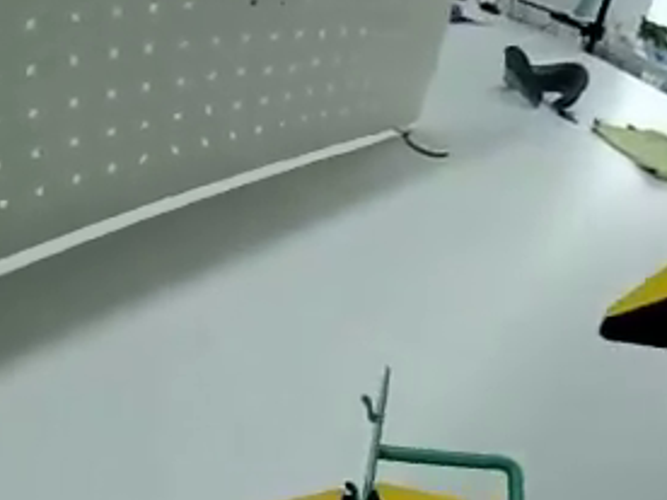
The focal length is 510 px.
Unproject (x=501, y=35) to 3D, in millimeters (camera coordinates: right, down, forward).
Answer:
(500, -646, 1380)

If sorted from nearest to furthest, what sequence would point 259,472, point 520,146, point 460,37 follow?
point 259,472, point 520,146, point 460,37

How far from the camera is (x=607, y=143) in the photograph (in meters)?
0.765

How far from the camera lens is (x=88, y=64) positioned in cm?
25.3

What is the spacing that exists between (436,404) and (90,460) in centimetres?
18.6

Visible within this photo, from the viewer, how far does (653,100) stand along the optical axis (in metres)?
1.299

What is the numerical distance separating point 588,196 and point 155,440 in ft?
1.772

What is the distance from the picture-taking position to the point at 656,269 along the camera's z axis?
0.458 meters

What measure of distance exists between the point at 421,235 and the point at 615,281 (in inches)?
7.57

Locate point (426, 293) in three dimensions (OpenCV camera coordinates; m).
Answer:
(0.065, 0.031, 0.354)

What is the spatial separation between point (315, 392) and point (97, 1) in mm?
245

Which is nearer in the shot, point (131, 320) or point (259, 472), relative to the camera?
point (259, 472)

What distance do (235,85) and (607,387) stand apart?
33.9 centimetres

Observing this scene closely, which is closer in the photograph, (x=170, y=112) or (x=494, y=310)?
(x=170, y=112)

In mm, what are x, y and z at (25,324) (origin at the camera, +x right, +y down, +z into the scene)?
(-178, 43, 254)

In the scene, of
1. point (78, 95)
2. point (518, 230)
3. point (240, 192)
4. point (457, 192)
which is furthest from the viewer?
point (457, 192)

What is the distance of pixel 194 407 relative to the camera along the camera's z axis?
0.243 metres

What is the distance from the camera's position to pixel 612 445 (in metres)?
0.269

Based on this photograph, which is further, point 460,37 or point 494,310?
point 460,37

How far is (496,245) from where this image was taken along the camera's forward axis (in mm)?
424

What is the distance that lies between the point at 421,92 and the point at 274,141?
0.219 m

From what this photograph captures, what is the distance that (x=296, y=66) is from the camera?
0.382 metres

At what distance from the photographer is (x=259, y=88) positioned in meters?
0.368
